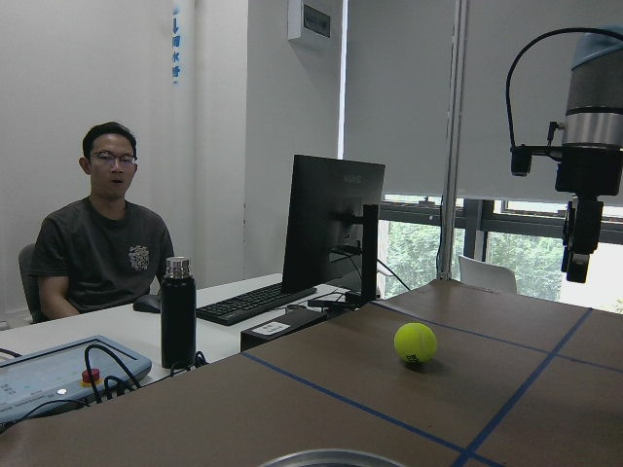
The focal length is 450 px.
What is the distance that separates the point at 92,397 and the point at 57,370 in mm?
132

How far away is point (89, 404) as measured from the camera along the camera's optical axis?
0.760 metres

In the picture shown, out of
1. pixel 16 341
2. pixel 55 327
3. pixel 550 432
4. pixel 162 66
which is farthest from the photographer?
pixel 162 66

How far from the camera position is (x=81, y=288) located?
154.2 cm

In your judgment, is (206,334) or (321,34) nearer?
(206,334)

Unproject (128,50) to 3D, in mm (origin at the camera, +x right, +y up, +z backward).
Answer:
(-1000, 1012, -2460)

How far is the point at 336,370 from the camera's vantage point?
0.720 m

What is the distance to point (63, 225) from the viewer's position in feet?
4.958

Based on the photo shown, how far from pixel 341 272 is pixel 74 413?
2.535 feet

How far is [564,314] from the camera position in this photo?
1047 millimetres

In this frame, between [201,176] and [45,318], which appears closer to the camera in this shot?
[45,318]

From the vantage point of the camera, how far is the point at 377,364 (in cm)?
74.6

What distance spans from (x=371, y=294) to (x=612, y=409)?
24.87 inches

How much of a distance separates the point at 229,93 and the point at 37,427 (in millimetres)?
2162

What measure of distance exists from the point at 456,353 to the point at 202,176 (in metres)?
2.119

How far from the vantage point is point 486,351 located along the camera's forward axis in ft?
2.674

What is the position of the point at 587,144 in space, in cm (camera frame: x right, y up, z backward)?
(34.1, 11.3, -55.7)

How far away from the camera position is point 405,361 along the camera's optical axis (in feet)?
2.487

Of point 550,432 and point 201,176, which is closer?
point 550,432

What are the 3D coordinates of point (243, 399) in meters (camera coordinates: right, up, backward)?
(-0.092, -0.224, -0.616)

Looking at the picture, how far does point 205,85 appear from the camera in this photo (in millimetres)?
2563

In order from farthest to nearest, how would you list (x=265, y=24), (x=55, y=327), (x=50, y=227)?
(x=265, y=24) → (x=50, y=227) → (x=55, y=327)

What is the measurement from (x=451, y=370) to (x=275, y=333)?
38.7cm
